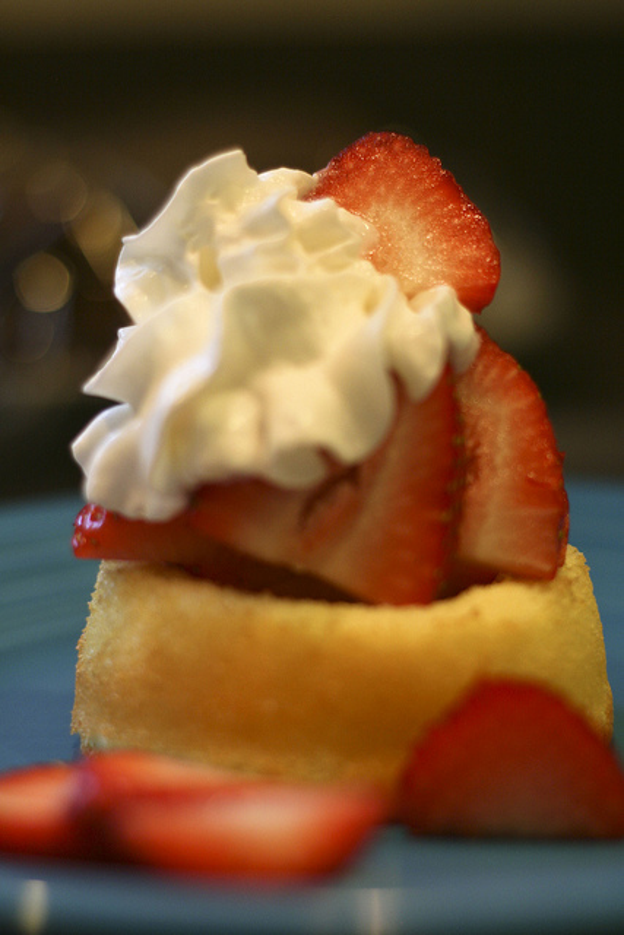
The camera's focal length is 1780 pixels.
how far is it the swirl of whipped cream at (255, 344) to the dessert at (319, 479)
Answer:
The distance is about 2.3 cm.
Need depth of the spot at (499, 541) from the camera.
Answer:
About 27.2 cm from the camera.
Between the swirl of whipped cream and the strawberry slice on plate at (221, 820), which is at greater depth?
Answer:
That would be the swirl of whipped cream.
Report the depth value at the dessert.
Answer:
Around 25.4 cm.
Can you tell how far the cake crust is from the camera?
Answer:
It's 25.8 cm away.
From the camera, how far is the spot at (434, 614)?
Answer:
The spot at (434, 614) sits about 26.1 cm away.
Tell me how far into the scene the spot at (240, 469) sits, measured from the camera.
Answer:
Somewhere near 25.1 cm.
